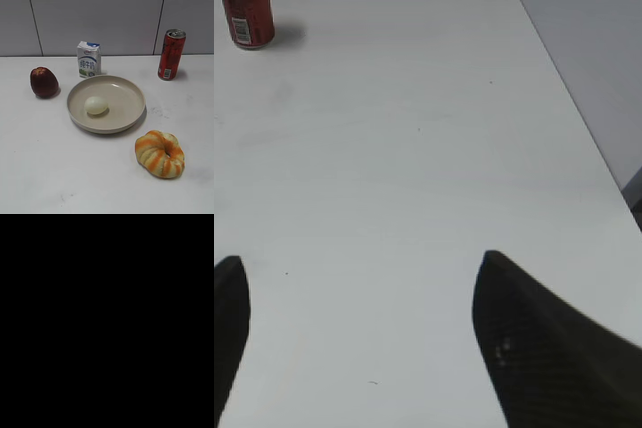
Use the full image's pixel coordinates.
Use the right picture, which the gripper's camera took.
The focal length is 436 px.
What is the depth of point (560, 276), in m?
0.351
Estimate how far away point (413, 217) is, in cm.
39.4
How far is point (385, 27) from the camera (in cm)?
57.0
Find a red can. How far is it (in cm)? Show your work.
Location: (249, 21)
Endpoints: (228, 26), (273, 19)
Apparent span = sqrt((273 - 228)**2 + (26 - 19)**2) = 46 px
Real span ~ 5.6 cm
Depth = focal length * real span / apparent span = 436 * 5.6 / 46 = 53.1 cm
